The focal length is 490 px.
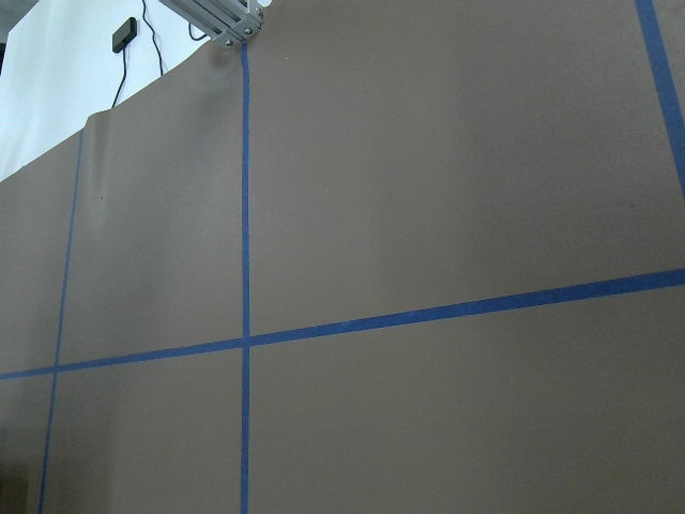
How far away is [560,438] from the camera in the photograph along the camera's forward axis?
32.5 centimetres

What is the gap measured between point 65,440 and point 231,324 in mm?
349

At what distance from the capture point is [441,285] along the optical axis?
0.396 metres

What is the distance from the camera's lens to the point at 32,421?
73.8cm

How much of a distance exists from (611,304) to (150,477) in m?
0.508

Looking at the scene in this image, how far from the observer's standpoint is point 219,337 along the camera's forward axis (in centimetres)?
53.6

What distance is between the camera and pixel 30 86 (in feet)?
4.350

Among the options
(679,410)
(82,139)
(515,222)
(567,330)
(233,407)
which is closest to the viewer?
(679,410)

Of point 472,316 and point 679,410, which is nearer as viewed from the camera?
point 679,410

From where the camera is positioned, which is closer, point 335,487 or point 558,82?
point 558,82

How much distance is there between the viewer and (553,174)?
14.22 inches

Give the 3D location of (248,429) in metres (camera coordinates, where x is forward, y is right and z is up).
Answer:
(0.485, -0.092, -0.172)

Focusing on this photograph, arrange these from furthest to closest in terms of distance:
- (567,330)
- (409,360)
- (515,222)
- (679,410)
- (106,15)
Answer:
(106,15)
(409,360)
(515,222)
(567,330)
(679,410)

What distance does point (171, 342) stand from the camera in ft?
1.911

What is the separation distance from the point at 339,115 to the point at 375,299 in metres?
0.194

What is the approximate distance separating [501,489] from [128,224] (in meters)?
0.575

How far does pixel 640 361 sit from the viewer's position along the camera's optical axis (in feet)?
1.008

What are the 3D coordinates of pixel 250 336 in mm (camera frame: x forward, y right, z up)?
(508, -94, -84)

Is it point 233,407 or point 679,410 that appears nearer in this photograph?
point 679,410

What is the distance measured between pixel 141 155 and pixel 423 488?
0.576 metres

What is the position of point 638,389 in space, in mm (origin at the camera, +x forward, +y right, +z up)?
(305, 183, -83)

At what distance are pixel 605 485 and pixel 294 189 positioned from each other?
0.366 m

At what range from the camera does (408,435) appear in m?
0.387
